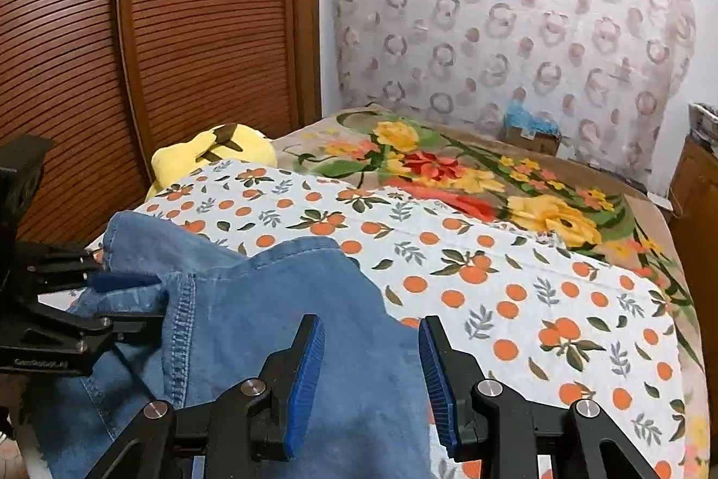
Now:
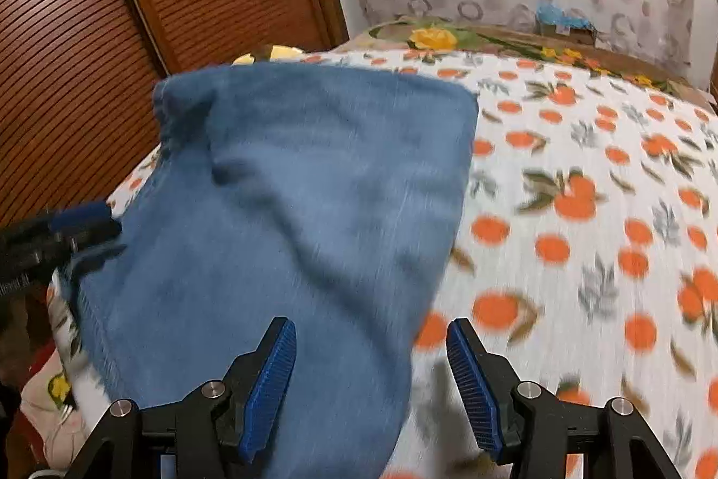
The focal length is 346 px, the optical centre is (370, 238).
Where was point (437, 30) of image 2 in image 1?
[403, 124]
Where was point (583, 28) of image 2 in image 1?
[548, 134]
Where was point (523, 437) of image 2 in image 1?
on the gripper
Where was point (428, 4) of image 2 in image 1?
[402, 91]
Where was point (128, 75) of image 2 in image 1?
[101, 121]
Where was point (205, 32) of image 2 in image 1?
[181, 91]
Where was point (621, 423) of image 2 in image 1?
on the gripper
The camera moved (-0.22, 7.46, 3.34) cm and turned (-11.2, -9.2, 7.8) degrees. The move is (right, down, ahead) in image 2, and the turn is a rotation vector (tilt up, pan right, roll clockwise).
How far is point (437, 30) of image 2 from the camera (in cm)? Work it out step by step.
In image 1: (403, 124)
Lens distortion: too large to triangulate
Depth by eye ≈ 105.5 cm
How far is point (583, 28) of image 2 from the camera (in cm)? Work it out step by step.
In image 1: (548, 134)
Lens distortion: too large to triangulate
Depth by eye ≈ 124.6 cm
